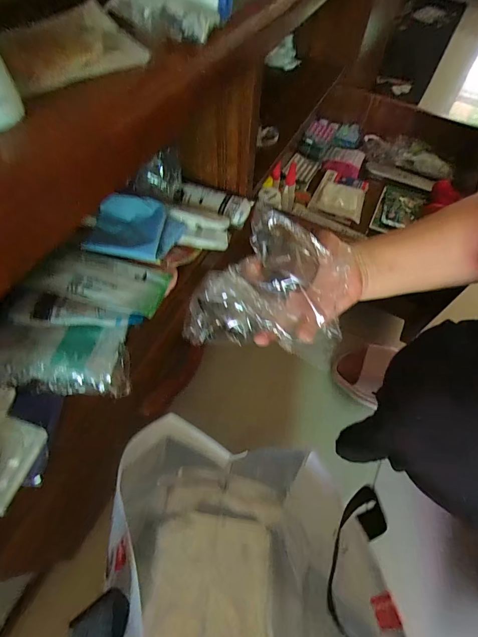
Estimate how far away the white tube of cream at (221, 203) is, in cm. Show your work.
Edge pixels: (181, 185), (248, 216)
True span ~ 10.4 cm
Apparent span = sqrt((248 - 181)**2 + (216 - 185)**2) = 74 px
Focal length ~ 340 px
Depth = focal length * true span / apparent span = 340 * 10.4 / 74 = 47.8 cm
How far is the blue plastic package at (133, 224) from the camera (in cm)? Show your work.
Edge pixels: (95, 219), (182, 236)
True span ~ 10.8 cm
Apparent span = sqrt((182 - 95)**2 + (236 - 219)**2) = 89 px
Depth = focal length * true span / apparent span = 340 * 10.8 / 89 = 41.3 cm
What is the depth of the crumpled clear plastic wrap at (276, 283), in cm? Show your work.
Edge pixels: (187, 308), (340, 333)
True span ~ 11.2 cm
Apparent span = sqrt((340 - 187)**2 + (333 - 308)**2) = 155 px
Depth = focal length * true span / apparent span = 340 * 11.2 / 155 = 24.6 cm
